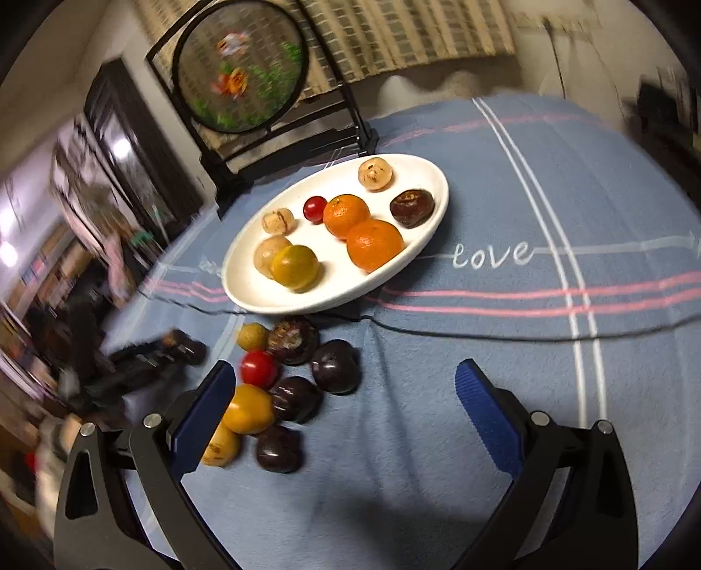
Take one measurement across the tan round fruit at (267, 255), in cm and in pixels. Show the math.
Actual size ~ 4.2 cm
Edge pixels: (259, 272), (279, 236)
Apparent size = sqrt((279 - 259)**2 + (272 - 236)**2) = 41 px
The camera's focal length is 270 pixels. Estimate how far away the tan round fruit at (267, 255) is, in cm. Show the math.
Distance = focal length * actual size / apparent size = 270 * 4.2 / 41 = 27.7 cm
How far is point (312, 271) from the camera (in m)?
0.232
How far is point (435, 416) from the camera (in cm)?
13.1
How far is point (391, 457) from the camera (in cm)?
12.3
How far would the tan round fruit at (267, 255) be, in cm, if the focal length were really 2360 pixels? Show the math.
Distance = focal length * actual size / apparent size = 2360 * 4.2 / 41 = 241.8 cm
